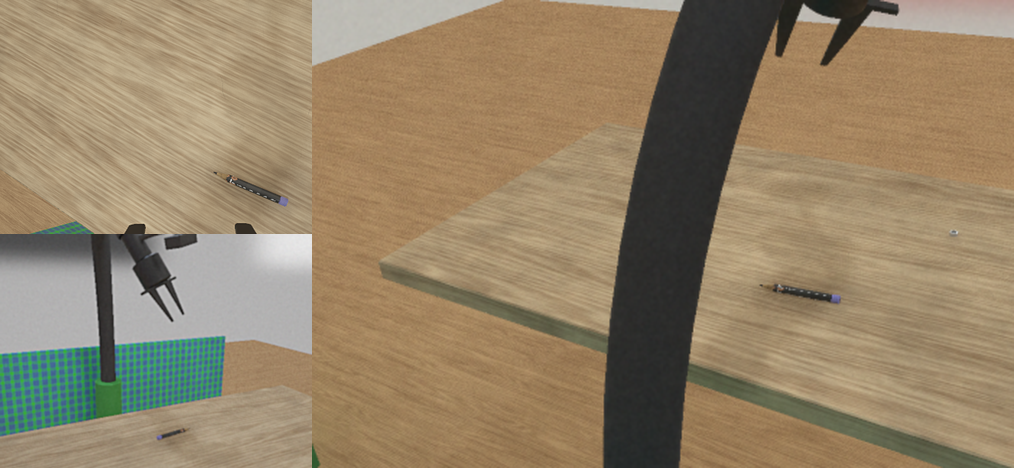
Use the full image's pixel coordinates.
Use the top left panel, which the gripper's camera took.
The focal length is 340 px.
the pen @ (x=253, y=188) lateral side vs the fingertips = Right
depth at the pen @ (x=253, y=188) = 0.405 meters
